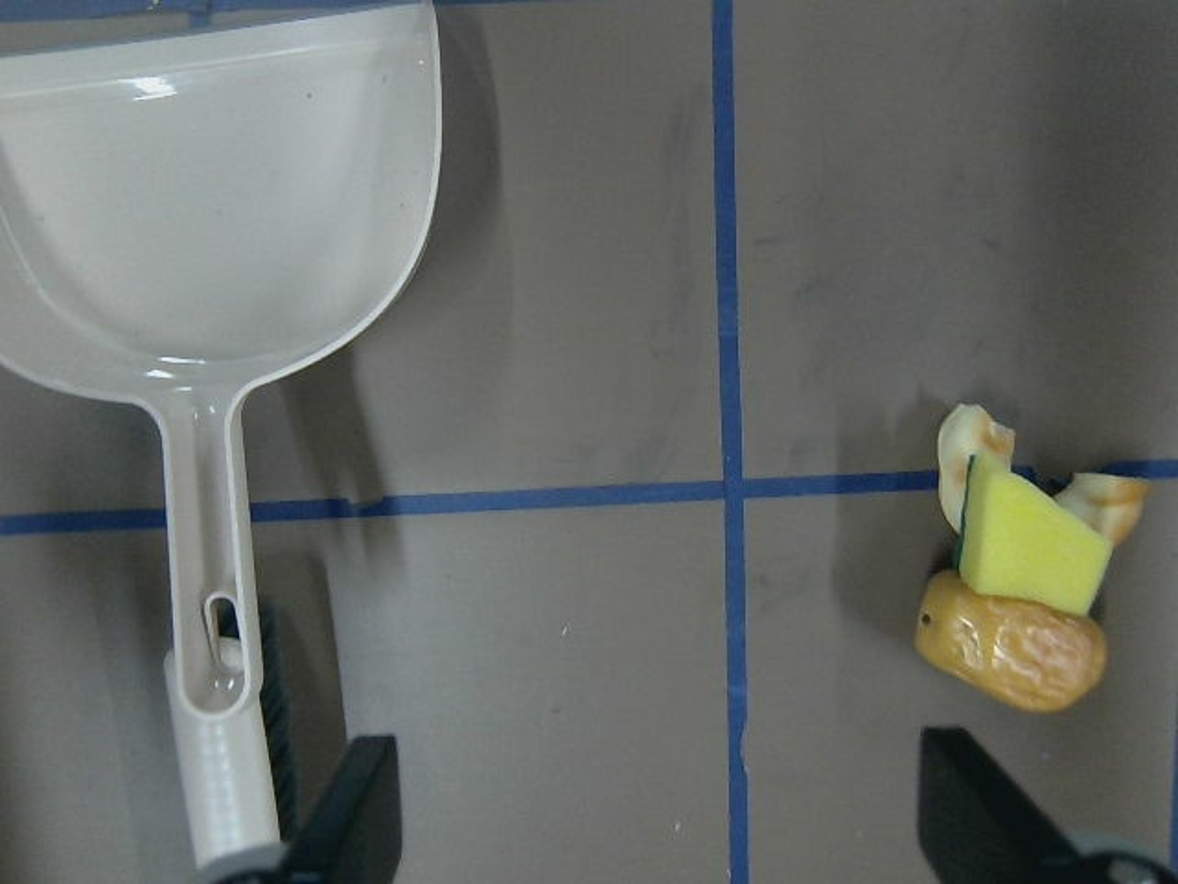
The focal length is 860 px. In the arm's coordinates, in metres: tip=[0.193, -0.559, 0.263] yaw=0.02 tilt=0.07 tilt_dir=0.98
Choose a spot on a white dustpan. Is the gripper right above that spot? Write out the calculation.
White dustpan: at (218, 194)
Spot straight below the gripper: (601, 535)
Offset right in the image ~ -0.176 m
Offset up in the image ~ 0.168 m
Image right, in the arm's axes = (cos(yaw), sin(yaw)) = (cos(0.02), sin(0.02)) = (1.000, 0.020)
Image up, in the arm's axes = (-sin(yaw), cos(yaw)) = (-0.020, 1.000)
Move = offset right * image right + offset up * image up = -0.176 * (1.000, 0.020) + 0.168 * (-0.020, 1.000) = (-0.179, 0.164) m
Goal = tip + move = (0.193, -0.559) + (-0.179, 0.164) = (0.014, -0.395) m
Length of the move = sqrt((-0.179)**2 + 0.164**2) = 0.243 m
Lined up (within 0.02 m)? 0.243 >= 0.02, so no
